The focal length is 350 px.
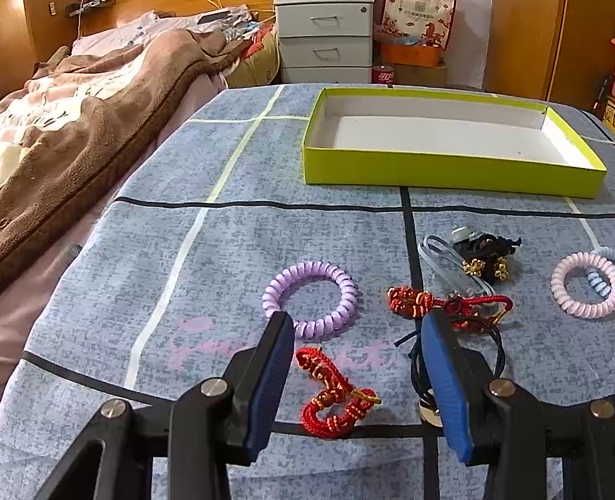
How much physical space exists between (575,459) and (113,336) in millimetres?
223

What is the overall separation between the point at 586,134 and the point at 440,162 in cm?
28.8

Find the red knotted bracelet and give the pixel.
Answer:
[334, 396]

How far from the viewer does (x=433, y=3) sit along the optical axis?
4.091ft

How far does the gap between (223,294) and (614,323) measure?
25.0 cm

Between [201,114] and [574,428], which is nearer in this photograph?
[574,428]

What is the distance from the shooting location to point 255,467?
13.1cm

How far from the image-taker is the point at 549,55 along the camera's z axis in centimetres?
79.4

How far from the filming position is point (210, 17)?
134.7 cm

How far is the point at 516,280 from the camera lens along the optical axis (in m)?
0.19

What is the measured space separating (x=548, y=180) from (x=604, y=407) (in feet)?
0.81

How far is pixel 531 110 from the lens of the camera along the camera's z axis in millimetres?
331

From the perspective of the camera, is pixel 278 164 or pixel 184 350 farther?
pixel 278 164

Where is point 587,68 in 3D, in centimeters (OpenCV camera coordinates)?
(88.2, -58.4, 74.7)

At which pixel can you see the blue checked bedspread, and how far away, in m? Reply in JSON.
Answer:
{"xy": [224, 270], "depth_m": 0.225}

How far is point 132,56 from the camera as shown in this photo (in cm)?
106.4

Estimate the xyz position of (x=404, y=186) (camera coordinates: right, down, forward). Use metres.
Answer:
(0.078, -0.052, 0.273)

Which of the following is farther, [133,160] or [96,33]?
[96,33]

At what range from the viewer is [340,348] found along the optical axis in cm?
17.7
